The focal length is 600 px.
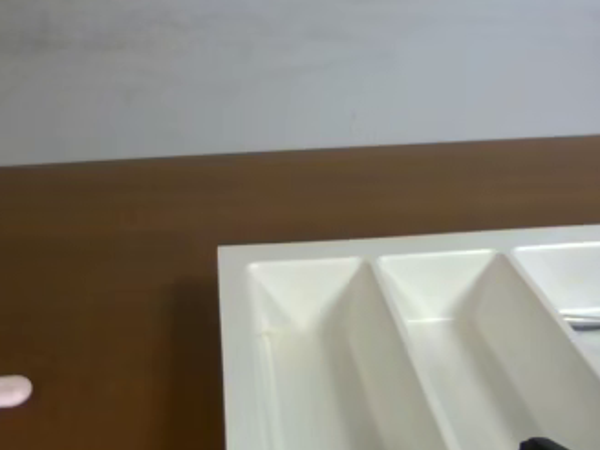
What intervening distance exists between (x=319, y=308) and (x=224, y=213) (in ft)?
0.54

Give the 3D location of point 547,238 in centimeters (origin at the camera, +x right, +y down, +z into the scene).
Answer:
(15.3, 0.9, 39.0)

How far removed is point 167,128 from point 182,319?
0.894 ft

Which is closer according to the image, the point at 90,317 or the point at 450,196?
the point at 90,317

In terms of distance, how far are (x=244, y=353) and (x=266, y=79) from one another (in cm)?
36.8

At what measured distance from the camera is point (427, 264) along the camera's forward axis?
0.38m

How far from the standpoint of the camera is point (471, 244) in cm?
38.2

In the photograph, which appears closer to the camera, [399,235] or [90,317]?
[90,317]

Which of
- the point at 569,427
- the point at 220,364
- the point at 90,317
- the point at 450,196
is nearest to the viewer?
the point at 569,427

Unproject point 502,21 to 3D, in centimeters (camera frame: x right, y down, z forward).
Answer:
(18.9, -19.3, 60.0)

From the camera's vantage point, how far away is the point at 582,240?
0.39 metres

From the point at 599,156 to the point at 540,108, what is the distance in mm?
75

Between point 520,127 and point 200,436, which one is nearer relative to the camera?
point 200,436

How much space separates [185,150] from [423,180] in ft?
0.78

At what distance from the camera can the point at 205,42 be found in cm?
56.8

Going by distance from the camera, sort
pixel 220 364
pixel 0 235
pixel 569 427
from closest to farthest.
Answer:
1. pixel 569 427
2. pixel 220 364
3. pixel 0 235

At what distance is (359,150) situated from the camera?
0.62m

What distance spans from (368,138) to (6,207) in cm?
36.3

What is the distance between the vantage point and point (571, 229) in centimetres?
39.9

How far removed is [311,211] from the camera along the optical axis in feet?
1.69

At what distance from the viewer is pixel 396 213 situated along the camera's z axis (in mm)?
514

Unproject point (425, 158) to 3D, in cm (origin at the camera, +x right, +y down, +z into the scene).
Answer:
(12.2, -6.5, 61.2)

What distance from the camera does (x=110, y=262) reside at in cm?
44.1
